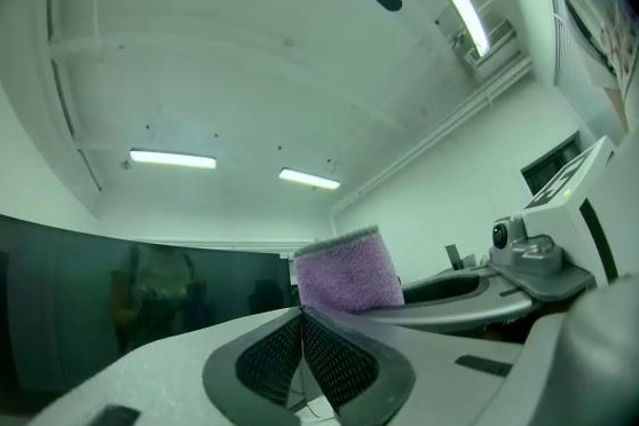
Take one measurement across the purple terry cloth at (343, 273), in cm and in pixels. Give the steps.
Real span ≈ 6.4 cm
Opposite edges: (298, 283), (392, 264)
Span in pixels = sqrt((392 - 298)^2 + (283 - 264)^2) = 96 px
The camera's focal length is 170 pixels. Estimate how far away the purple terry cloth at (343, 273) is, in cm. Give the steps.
Distance from the camera = focal length * real span / span in pixels = 170 * 6.4 / 96 = 11.3 cm
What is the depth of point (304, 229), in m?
3.910
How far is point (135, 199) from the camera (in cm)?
252.7
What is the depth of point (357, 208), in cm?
375.6
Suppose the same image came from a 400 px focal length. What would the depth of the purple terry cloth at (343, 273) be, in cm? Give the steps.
Distance from the camera = focal length * real span / span in pixels = 400 * 6.4 / 96 = 26.7 cm
